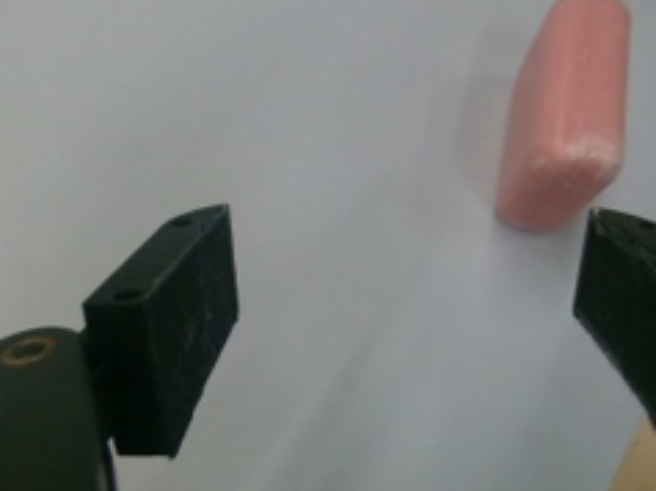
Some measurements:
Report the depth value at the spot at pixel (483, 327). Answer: 19.0 centimeters.
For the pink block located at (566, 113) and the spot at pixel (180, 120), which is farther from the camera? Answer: The spot at pixel (180, 120).
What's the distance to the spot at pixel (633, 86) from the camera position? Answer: 22.9 centimeters.
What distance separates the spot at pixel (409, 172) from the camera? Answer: 21.5 centimeters.
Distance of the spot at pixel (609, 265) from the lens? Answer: 9.1 centimeters.
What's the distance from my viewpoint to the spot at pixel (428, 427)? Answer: 17.8 centimeters.
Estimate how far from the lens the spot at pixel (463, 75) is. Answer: 23.2 centimeters.
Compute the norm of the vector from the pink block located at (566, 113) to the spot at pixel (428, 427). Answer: 11.6 centimeters.
